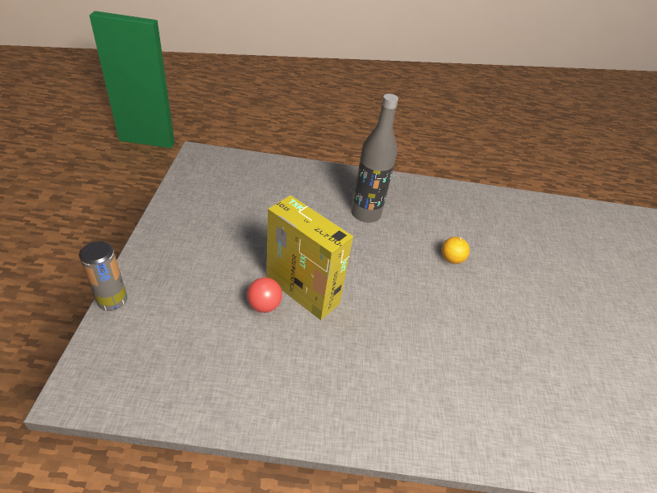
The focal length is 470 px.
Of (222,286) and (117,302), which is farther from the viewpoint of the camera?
(222,286)

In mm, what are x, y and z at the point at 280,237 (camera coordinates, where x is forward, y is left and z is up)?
(853, 87, 17)

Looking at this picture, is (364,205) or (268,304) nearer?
(268,304)

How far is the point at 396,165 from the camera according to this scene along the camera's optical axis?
2.861 metres

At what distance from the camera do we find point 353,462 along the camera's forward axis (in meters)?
0.724

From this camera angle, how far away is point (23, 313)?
6.096ft

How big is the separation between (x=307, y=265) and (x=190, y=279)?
0.261 meters

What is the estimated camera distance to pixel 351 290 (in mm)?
967

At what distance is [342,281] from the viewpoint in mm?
885

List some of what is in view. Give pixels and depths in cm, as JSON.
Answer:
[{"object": "ball", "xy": [264, 295], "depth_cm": 85.9}, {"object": "box", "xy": [307, 255], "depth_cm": 82.5}, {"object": "bottle", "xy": [376, 165], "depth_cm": 100.7}, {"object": "can", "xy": [103, 275], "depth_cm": 80.2}]

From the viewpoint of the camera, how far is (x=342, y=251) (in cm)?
80.8

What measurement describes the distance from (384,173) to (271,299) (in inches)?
14.86

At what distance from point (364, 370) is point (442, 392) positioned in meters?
0.140

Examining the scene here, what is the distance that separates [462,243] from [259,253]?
0.438 meters

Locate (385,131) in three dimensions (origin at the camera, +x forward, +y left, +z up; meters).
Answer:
(0.972, -0.118, 0.236)

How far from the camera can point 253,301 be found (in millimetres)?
865

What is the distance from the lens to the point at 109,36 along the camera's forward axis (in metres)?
2.308

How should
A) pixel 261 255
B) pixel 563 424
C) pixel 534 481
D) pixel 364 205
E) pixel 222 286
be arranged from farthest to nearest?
pixel 364 205 → pixel 261 255 → pixel 222 286 → pixel 563 424 → pixel 534 481
